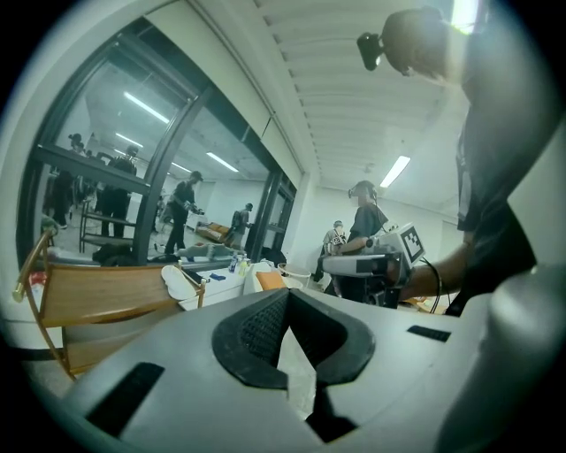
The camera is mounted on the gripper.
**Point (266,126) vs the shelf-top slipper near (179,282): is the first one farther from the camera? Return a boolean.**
True

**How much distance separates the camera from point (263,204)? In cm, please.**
I'd say 237.2 cm.

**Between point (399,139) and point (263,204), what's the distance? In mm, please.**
Best guess: 2635 mm.

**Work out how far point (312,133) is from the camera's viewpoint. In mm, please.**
Roughly 2248 mm.

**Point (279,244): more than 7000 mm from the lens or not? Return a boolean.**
False

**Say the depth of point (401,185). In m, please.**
About 2.680 m from the camera.

